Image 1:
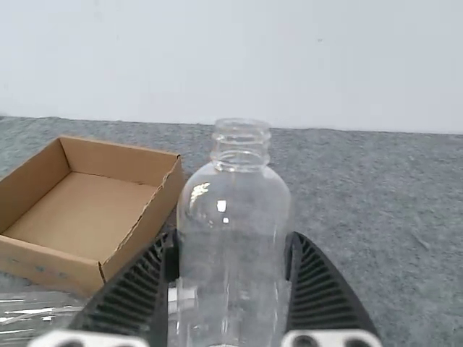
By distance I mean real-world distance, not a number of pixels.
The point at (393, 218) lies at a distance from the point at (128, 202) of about 308 mm.
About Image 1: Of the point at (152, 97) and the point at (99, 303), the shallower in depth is the point at (99, 303).
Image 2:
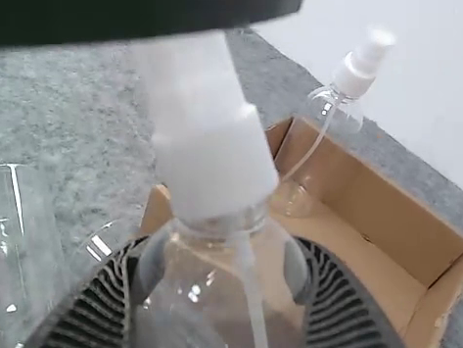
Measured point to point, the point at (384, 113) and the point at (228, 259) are 437 mm apart.
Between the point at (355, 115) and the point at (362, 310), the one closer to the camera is the point at (362, 310).
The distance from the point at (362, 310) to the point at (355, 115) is 221 mm.
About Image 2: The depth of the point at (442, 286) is 296 mm.
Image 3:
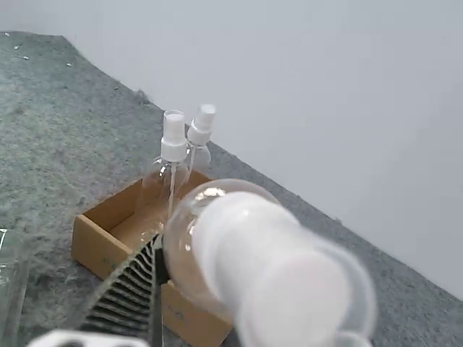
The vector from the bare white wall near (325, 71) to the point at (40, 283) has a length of 407 mm.
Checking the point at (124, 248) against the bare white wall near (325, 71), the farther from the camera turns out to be the bare white wall near (325, 71).
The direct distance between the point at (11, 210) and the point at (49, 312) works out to 121 mm.
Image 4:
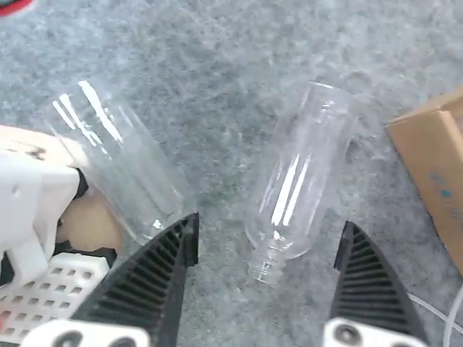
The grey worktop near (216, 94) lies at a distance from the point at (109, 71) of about 70 mm.
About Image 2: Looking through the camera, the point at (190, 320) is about 94 mm away.
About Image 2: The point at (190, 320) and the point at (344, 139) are 239 mm apart.
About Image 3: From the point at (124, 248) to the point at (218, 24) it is 373 mm.
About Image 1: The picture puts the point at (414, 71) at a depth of 454 mm.
